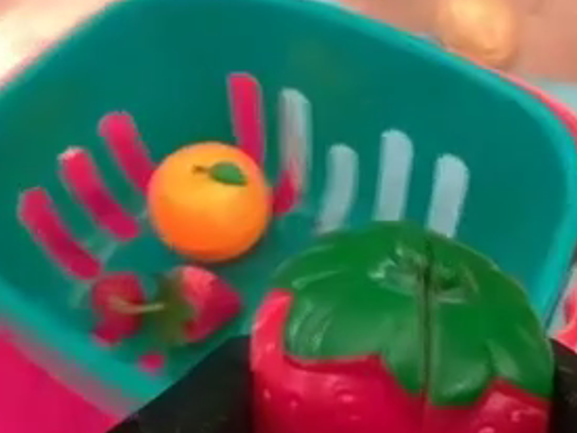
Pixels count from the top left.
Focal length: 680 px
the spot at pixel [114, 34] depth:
30 cm
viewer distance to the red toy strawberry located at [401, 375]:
8 cm
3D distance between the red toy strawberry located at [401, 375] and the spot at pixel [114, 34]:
26 cm
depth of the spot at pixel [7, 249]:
29 cm
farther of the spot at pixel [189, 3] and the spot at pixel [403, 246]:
the spot at pixel [189, 3]
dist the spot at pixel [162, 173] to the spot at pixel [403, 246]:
22 cm
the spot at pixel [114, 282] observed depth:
31 cm
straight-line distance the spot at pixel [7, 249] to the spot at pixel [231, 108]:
12 cm
